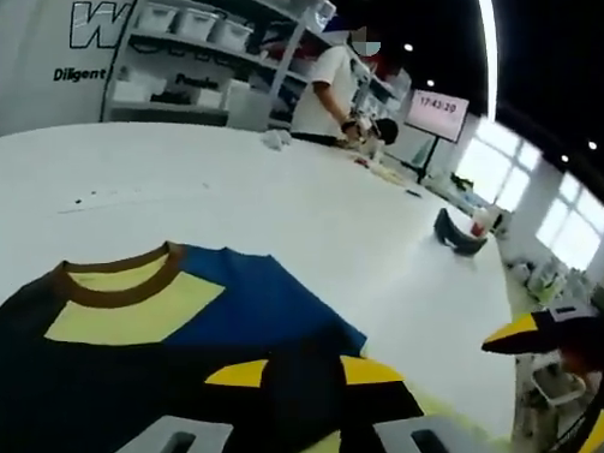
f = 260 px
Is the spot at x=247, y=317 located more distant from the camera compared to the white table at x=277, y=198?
nope

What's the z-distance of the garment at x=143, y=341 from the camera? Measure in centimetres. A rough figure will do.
15 centimetres

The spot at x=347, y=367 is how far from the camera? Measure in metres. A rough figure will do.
0.09 metres

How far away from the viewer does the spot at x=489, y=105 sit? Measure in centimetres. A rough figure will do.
329 centimetres

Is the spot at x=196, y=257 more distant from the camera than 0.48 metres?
nope

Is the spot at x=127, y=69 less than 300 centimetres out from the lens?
yep

